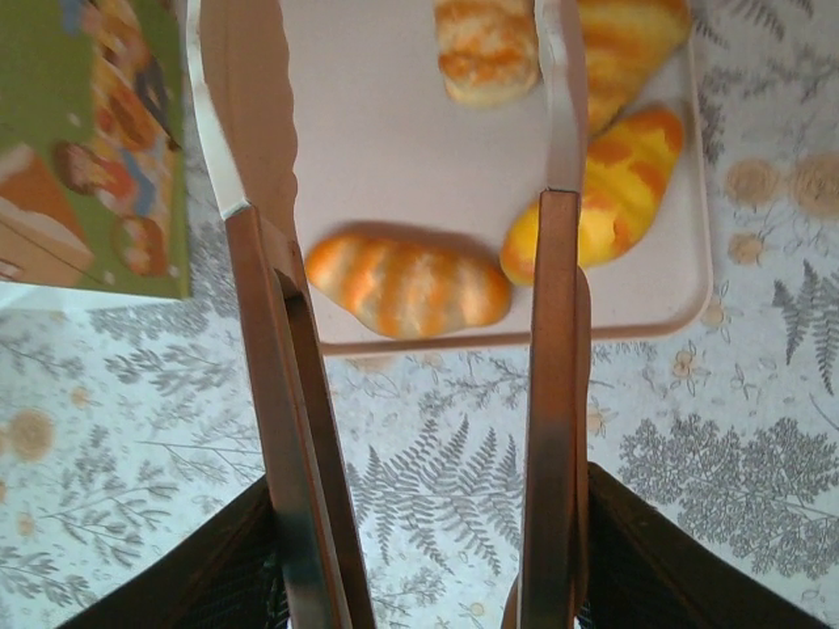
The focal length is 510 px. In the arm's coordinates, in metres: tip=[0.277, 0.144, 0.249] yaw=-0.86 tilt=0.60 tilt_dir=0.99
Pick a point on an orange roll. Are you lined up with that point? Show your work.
Orange roll: at (614, 197)
Going straight down, the gripper lands at: (497, 405)
Error right in the picture ≈ 0.069 m
Error up in the picture ≈ 0.114 m
Picture right, in the arm's axes = (cos(yaw), sin(yaw)) = (cos(-0.86), sin(-0.86)) = (0.652, -0.758)
Picture up, in the arm's axes = (-sin(yaw), cos(yaw)) = (0.758, 0.652)
Move = error right × picture right + error up × picture up = 0.069 × (0.652, -0.758) + 0.114 × (0.758, 0.652) = (0.131, 0.022) m
Goal = tip + move = (0.277, 0.144) + (0.131, 0.022) = (0.408, 0.166) m
Distance to move = √(0.131² + 0.022²) = 0.133 m
Lined up (within 0.02 m)? 0.133 ≥ 0.02, so no
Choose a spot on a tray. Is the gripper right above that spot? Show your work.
Tray: at (393, 144)
Going straight down, the gripper lands at: (497, 405)
Error right in the picture ≈ -0.062 m
Error up in the picture ≈ 0.173 m
Picture right, in the arm's axes = (cos(yaw), sin(yaw)) = (cos(-0.86), sin(-0.86)) = (0.652, -0.758)
Picture up, in the arm's axes = (-sin(yaw), cos(yaw)) = (0.758, 0.652)
Move = error right × picture right + error up × picture up = -0.062 × (0.652, -0.758) + 0.173 × (0.758, 0.652) = (0.091, 0.160) m
Goal = tip + move = (0.277, 0.144) + (0.091, 0.160) = (0.368, 0.304) m
Distance to move = √(0.091² + 0.160²) = 0.184 m
Lined up (within 0.02 m)? 0.184 ≥ 0.02, so no
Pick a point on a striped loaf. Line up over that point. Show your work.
Striped loaf: at (409, 283)
Going straight down, the gripper lands at: (497, 405)
Error right in the picture ≈ -0.046 m
Error up in the picture ≈ 0.074 m
Picture right, in the arm's axes = (cos(yaw), sin(yaw)) = (cos(-0.86), sin(-0.86)) = (0.652, -0.758)
Picture up, in the arm's axes = (-sin(yaw), cos(yaw)) = (0.758, 0.652)
Move = error right × picture right + error up × picture up = -0.046 × (0.652, -0.758) + 0.074 × (0.758, 0.652) = (0.026, 0.083) m
Goal = tip + move = (0.277, 0.144) + (0.026, 0.083) = (0.303, 0.227) m
Distance to move = √(0.026² + 0.083²) = 0.087 m
Already lined up (within 0.02 m)? 0.087 ≥ 0.02, so no
